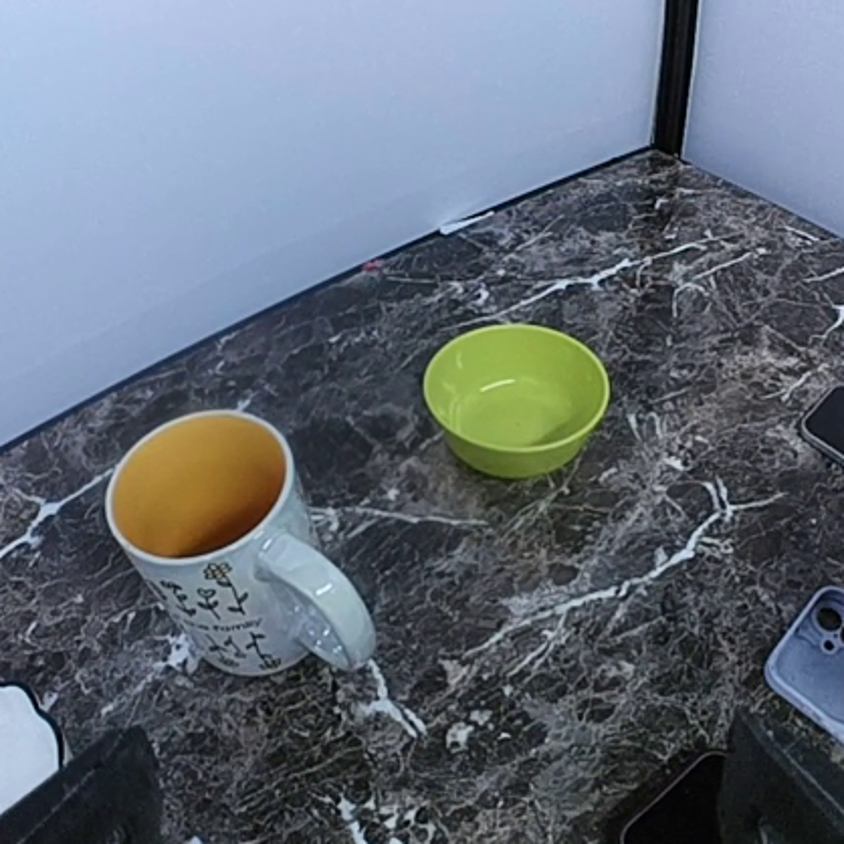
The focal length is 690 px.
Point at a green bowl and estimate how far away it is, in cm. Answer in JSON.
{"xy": [515, 392], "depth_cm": 46.7}
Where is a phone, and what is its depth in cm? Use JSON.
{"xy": [669, 840], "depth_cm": 25.5}
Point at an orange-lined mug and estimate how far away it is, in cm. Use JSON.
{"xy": [206, 511], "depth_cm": 34.5}
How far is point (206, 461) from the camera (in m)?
0.33
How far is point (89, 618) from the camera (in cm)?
37.2
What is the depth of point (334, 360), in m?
0.53
